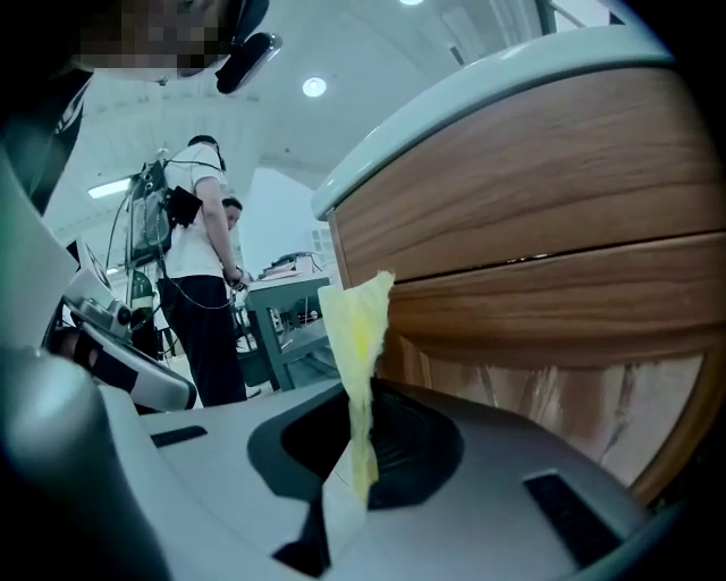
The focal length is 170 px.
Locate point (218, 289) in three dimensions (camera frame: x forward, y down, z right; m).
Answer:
(0.519, -0.018, -0.521)

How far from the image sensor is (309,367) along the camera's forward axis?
3.730 feet

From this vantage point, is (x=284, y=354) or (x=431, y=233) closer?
(x=431, y=233)

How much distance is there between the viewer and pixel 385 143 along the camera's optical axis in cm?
8.0

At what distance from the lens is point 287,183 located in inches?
140.30

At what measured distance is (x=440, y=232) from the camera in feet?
0.253

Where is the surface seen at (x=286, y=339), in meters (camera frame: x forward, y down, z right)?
(1.006, 0.282, -0.470)

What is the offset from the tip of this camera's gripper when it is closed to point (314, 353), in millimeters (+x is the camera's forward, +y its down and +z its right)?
(1196, 415, -365)

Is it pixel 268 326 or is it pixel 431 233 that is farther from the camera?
pixel 268 326

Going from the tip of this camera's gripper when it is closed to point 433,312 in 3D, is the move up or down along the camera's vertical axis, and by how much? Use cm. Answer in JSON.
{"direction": "up", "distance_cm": 4.3}

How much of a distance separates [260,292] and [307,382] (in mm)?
583

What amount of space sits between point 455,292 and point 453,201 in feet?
0.144

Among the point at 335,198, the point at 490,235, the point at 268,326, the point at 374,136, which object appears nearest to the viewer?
the point at 490,235

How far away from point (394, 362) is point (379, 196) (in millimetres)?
117

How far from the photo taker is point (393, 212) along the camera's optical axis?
0.094 metres

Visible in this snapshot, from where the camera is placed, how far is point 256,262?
3.144 m

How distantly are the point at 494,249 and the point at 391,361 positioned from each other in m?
0.103

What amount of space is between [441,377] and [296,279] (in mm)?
784

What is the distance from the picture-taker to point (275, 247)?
11.004ft

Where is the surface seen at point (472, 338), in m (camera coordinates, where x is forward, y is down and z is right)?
(0.079, 0.023, 0.058)

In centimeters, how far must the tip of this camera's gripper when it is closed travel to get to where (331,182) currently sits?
14.4

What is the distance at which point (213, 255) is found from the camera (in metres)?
0.538

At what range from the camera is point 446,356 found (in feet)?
0.309

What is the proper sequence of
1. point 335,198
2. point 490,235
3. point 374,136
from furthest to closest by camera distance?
point 335,198
point 374,136
point 490,235

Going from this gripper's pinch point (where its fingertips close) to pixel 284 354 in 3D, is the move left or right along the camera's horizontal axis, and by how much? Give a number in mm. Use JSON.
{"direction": "left", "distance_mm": 346}

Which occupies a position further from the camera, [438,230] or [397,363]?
[397,363]

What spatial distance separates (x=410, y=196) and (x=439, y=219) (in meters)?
0.021
